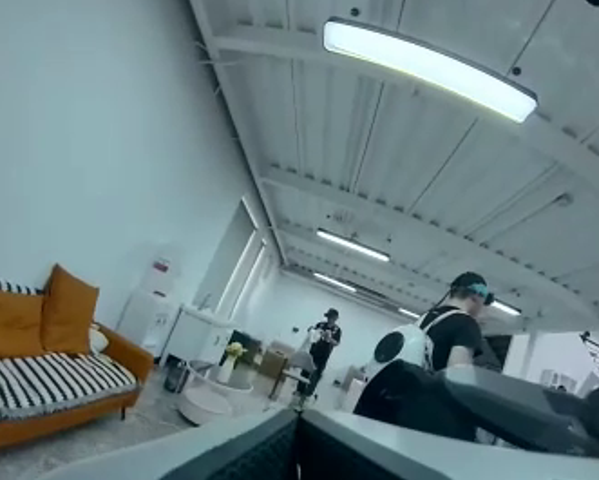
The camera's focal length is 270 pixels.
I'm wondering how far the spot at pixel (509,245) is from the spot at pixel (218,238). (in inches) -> I'd say 148.4 inches.
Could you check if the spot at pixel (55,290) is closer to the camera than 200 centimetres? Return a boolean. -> true
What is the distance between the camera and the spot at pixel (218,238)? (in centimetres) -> Estimated at 359.1 centimetres.
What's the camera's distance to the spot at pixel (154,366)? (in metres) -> Roughly 2.785 metres from the viewpoint.
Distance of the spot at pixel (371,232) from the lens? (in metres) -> Estimated at 4.362 metres.
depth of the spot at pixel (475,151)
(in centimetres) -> It's about 207.7 centimetres away.
